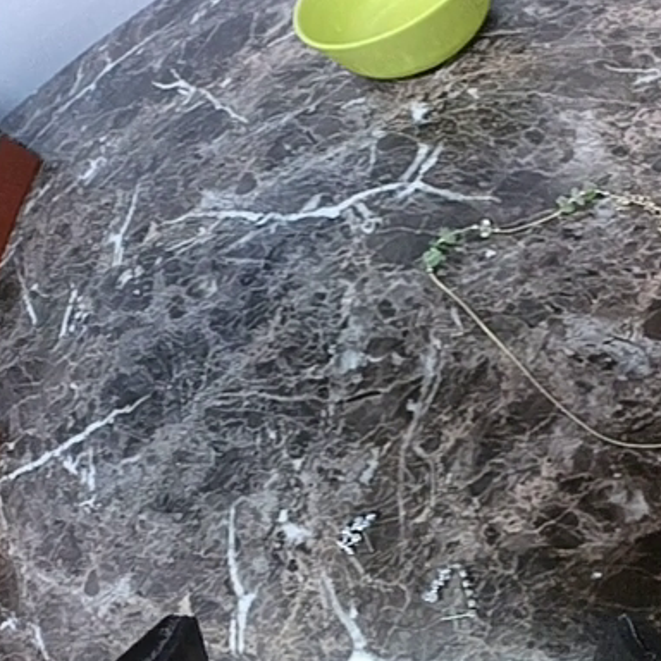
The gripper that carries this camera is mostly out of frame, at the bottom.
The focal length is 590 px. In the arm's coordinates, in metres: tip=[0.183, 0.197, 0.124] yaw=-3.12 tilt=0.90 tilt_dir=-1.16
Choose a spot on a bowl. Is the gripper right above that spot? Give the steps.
Bowl: at (393, 6)
Going straight down, the gripper lands at: (544, 604)
Gap right in the image ~ -0.053 m
Gap up in the image ~ 0.321 m
Image right, in the arm's axes = (cos(yaw), sin(yaw)) = (cos(-3.12), sin(-3.12)) = (-1.000, -0.022)
Image up, in the arm's axes = (-sin(yaw), cos(yaw)) = (0.022, -1.000)
Move = gap right * image right + gap up * image up = -0.053 * (-1.000, -0.022) + 0.321 * (0.022, -1.000) = (0.060, -0.320) m
Target = tip + move = (0.183, 0.197) + (0.060, -0.320) = (0.243, -0.123) m
Length of the move = sqrt(0.060**2 + (-0.320)**2) = 0.326 m
Lined up (within 0.02 m)? 0.326 >= 0.02, so no
